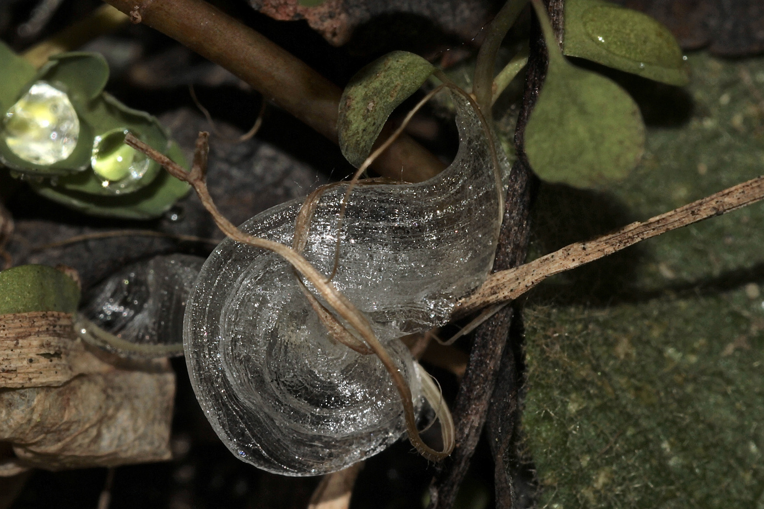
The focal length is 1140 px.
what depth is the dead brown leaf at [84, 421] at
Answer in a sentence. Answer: The range from the camera to the dead brown leaf at [84, 421] is 0.102 m.
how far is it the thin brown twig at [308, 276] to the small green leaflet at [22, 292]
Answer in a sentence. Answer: The distance of the thin brown twig at [308, 276] from the small green leaflet at [22, 292] is about 0.026 m.
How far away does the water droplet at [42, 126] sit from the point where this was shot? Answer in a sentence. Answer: Looking through the camera, the water droplet at [42, 126] is about 0.105 m away.
